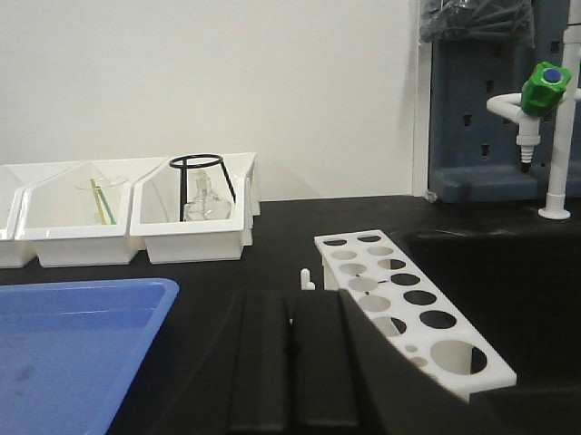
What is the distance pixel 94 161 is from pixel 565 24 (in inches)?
32.84

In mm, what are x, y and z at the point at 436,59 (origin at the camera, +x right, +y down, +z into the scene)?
(248, -250, 767)

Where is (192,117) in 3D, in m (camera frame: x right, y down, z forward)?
(-0.184, -0.166, 0.842)

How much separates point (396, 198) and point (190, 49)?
0.47 m

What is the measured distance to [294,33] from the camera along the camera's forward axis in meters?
0.79

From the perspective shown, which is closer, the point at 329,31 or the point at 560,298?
the point at 560,298

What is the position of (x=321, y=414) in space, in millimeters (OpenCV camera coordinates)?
(5, 34, 73)

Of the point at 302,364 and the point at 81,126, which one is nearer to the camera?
the point at 302,364

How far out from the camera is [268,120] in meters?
0.84

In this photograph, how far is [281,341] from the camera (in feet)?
0.30

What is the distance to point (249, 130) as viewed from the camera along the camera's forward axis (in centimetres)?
84.5

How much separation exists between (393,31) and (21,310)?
69.7cm

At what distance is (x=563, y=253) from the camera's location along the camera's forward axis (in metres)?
0.65

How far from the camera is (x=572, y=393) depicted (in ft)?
1.20

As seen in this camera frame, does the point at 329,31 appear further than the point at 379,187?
No

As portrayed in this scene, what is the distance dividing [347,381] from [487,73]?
80.1 cm

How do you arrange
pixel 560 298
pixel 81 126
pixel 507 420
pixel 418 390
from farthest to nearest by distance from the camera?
pixel 81 126 → pixel 560 298 → pixel 507 420 → pixel 418 390

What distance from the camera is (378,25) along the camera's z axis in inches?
30.71

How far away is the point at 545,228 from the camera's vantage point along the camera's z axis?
26.43 inches

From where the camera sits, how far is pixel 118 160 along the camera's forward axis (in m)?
0.81

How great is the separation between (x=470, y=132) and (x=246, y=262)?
0.47 m

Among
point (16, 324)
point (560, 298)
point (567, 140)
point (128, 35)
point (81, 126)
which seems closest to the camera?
point (16, 324)

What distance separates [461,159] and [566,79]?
351mm
